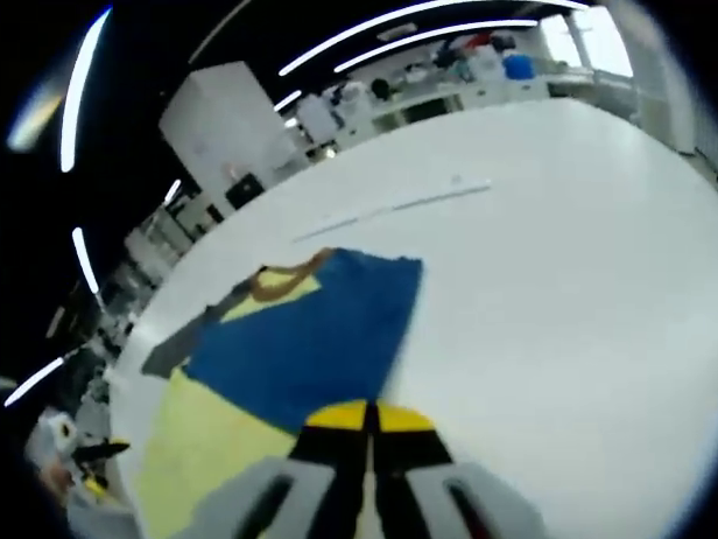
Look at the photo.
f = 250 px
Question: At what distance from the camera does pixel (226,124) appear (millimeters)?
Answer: ~2029 millimeters.

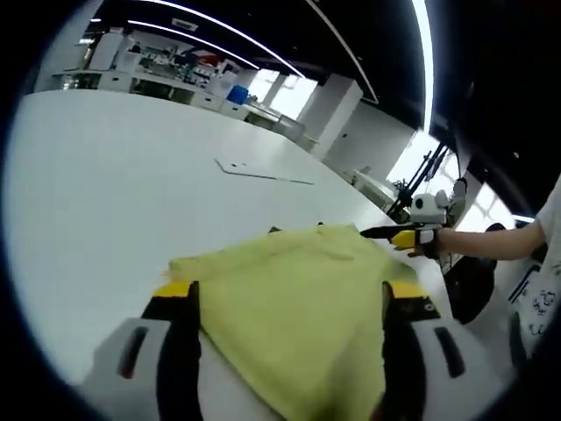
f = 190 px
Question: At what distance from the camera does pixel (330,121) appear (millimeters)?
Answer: ~3996 millimeters.

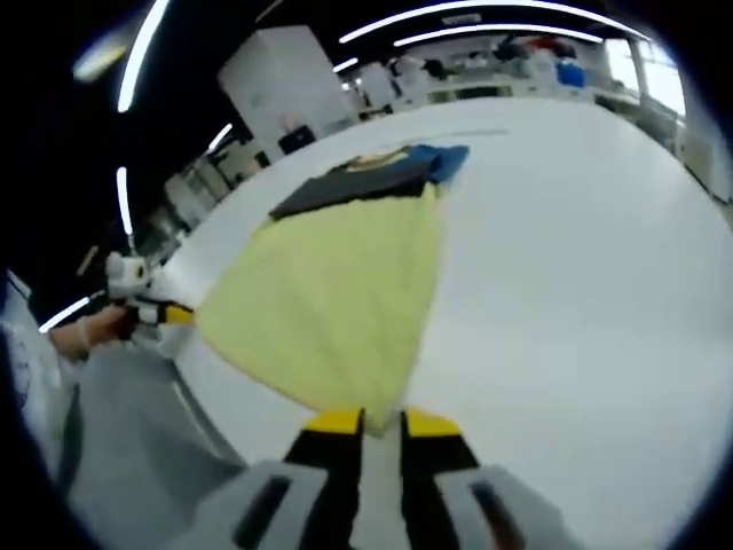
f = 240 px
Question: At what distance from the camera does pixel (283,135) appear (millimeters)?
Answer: ~2313 millimeters.

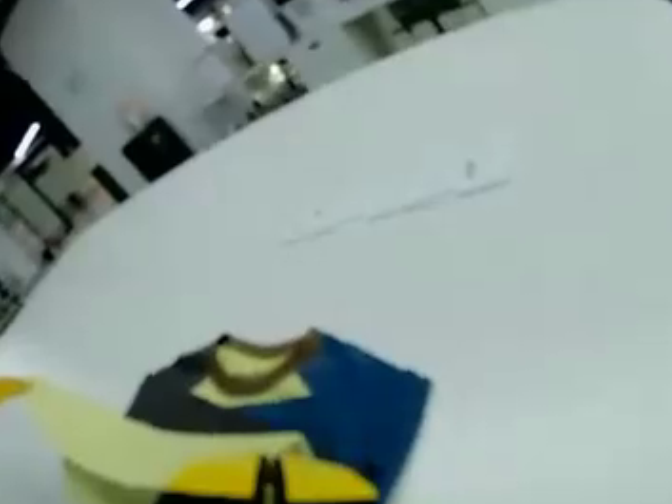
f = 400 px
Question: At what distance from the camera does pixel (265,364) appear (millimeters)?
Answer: ~355 millimeters.

